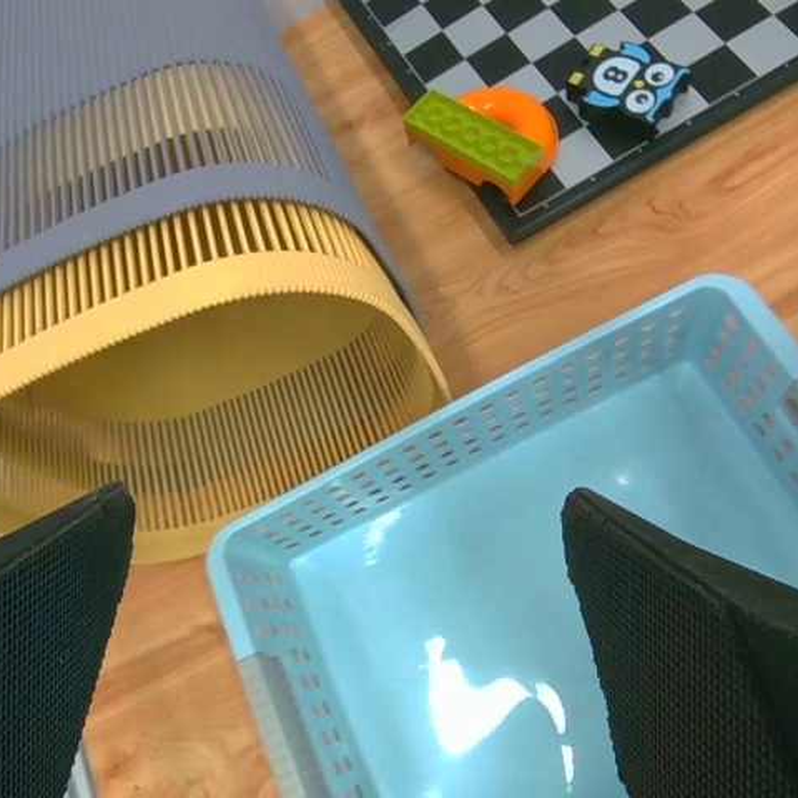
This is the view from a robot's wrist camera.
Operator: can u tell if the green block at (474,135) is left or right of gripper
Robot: Right
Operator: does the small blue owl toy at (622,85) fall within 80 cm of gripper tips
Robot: Yes
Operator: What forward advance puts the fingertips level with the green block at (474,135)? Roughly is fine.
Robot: Roughly 37 cm
